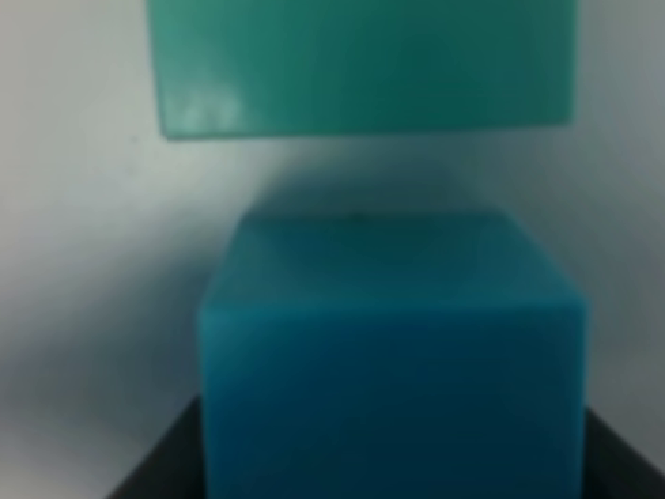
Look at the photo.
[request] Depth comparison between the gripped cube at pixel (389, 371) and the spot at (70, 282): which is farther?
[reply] the spot at (70, 282)
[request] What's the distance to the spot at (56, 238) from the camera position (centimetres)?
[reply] 11.4 cm
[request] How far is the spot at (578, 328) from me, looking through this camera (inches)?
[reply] 3.5 in
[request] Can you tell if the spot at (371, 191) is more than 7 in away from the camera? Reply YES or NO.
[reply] NO
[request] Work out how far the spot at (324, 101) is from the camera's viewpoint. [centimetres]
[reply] 8.6 cm
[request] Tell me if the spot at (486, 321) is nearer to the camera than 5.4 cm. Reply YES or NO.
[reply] NO
